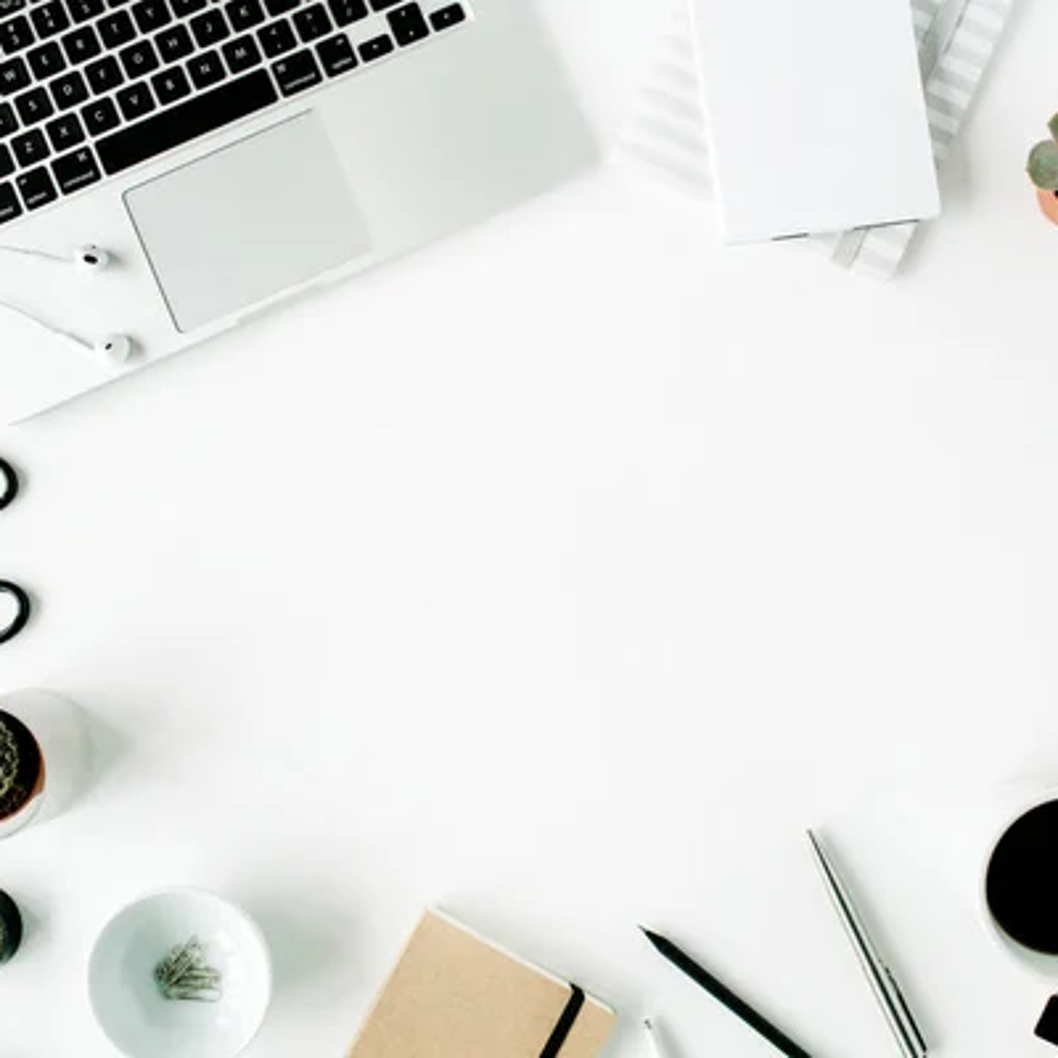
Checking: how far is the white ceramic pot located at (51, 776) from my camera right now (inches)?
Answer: Looks like 38.7in.
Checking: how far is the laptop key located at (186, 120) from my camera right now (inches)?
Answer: Looks like 38.8in.
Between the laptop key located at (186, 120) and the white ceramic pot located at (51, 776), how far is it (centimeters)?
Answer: Looks like 31.7cm.
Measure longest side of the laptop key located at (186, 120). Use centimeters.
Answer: around 8.9cm
